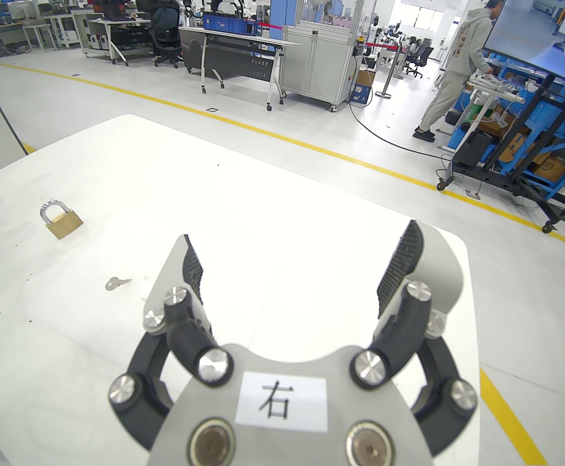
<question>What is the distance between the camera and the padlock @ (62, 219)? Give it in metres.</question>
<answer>0.317</answer>
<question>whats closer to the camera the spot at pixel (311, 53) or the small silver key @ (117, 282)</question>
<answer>small silver key @ (117, 282)</answer>
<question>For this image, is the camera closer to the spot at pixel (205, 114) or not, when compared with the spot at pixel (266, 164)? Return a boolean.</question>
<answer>False</answer>
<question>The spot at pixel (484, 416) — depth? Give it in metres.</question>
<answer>0.778</answer>
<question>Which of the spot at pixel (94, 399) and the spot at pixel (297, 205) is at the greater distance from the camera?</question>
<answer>spot at pixel (297, 205)</answer>
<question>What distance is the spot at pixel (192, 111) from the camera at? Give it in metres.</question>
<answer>2.430</answer>
